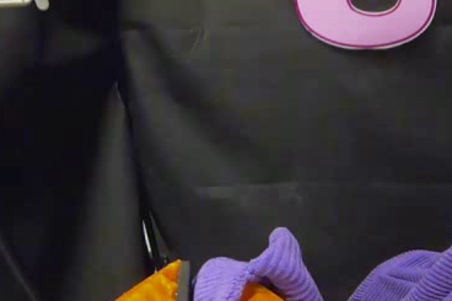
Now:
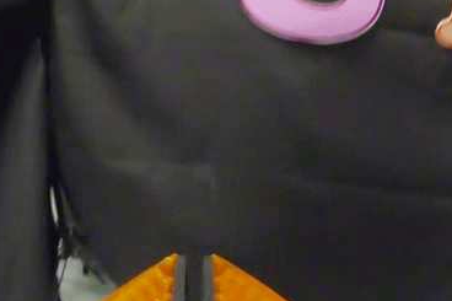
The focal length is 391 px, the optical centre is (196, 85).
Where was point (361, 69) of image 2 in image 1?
[426, 68]
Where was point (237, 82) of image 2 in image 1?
[312, 99]
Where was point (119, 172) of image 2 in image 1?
[211, 197]
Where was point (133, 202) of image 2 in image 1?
[227, 224]
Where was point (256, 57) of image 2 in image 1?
[323, 71]
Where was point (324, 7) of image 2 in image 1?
[381, 14]
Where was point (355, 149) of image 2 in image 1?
[432, 147]
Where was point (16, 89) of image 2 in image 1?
[102, 129]
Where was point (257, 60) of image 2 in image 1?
[324, 74]
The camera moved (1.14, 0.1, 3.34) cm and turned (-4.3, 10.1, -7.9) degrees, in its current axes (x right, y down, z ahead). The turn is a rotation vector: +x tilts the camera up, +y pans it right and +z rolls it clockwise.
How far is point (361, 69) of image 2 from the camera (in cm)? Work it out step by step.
Same point in image 1: (426, 68)
Lens distortion: too large to triangulate
Depth ~ 59.7 cm
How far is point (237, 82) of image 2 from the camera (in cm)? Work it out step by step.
Same point in image 1: (312, 99)
Lens distortion: small
With the camera's turn undone = (312, 99) rotated by (4.3, -10.1, 7.9) degrees = (239, 80)
Disparity in x = 239 - 237 = 2 px, too small to triangulate
Depth ~ 62.9 cm
